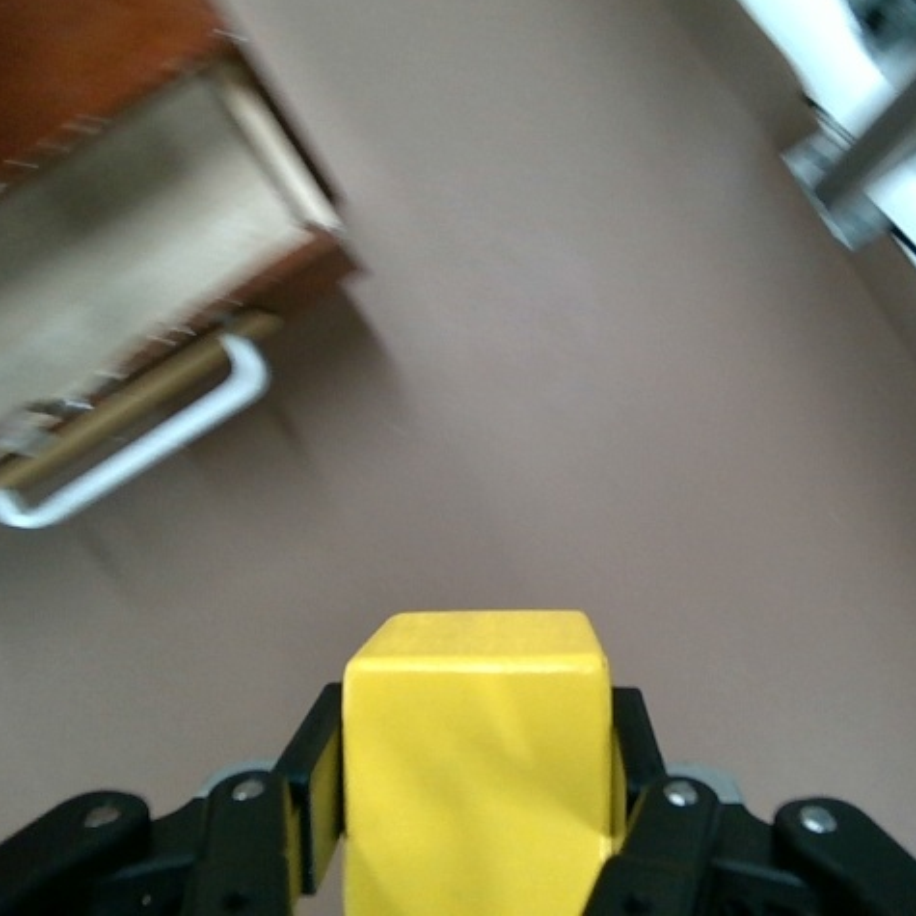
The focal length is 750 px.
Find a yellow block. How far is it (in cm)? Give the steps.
Location: (479, 722)
Edges: (344, 763), (612, 763)
Size in pixels = 612 - 344 = 268 px
Physical size ≈ 4.8 cm
Distance = focal length * physical size / size in pixels = 750 * 4.8 / 268 = 13.4 cm
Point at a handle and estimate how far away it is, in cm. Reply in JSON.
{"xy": [247, 380], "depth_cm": 41.5}
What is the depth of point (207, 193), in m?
0.443
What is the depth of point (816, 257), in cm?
57.9
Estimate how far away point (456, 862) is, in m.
0.132
